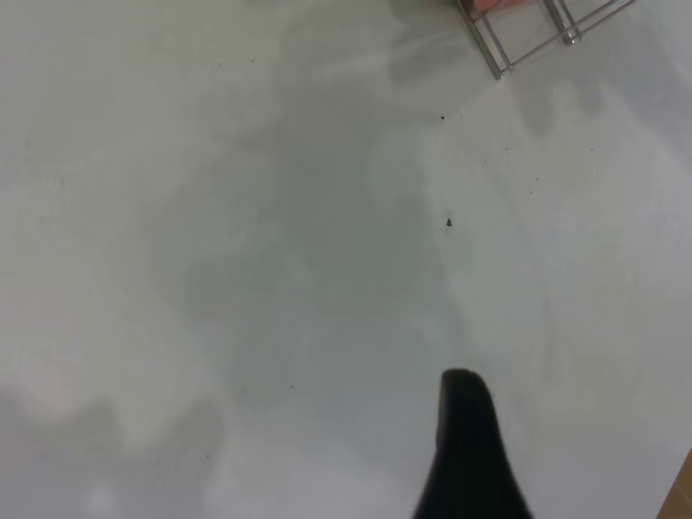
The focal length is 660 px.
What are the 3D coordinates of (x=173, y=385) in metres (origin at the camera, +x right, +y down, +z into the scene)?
(-0.078, 0.051, 0.288)

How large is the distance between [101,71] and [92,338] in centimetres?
12.0

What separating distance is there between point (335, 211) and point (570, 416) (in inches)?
7.86

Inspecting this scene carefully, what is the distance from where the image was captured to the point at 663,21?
1.840 ft

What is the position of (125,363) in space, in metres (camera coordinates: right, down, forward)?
(-0.095, 0.040, 0.279)

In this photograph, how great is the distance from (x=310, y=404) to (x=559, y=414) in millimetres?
174

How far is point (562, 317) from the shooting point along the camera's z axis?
427mm

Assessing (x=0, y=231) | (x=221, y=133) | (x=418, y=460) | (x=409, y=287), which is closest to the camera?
(x=418, y=460)

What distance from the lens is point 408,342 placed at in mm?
358

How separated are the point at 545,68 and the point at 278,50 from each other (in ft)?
0.687

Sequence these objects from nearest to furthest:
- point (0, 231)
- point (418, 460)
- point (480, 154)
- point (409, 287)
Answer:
point (418, 460)
point (0, 231)
point (409, 287)
point (480, 154)

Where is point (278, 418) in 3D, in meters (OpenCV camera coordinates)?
(-0.035, 0.071, 0.310)

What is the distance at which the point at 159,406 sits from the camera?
283mm

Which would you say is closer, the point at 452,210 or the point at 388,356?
the point at 388,356

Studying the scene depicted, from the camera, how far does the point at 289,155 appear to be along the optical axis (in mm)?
342

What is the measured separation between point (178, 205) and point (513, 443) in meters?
0.230

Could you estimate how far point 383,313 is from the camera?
353mm

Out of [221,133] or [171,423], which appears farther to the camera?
[221,133]

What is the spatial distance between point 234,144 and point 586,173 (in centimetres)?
26.3

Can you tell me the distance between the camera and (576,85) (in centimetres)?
48.1

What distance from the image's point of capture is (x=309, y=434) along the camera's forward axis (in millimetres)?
317

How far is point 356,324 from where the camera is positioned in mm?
343

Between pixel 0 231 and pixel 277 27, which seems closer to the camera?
pixel 0 231
